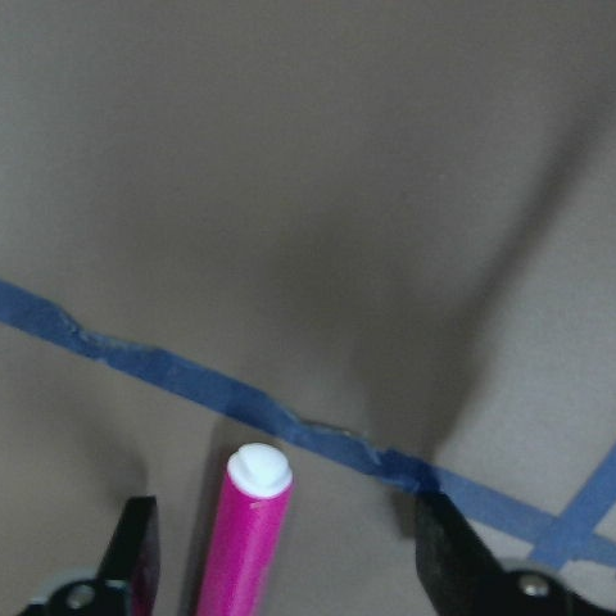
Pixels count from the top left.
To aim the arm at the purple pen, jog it 1 cm left and 2 cm up.
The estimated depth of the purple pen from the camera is 14 cm.
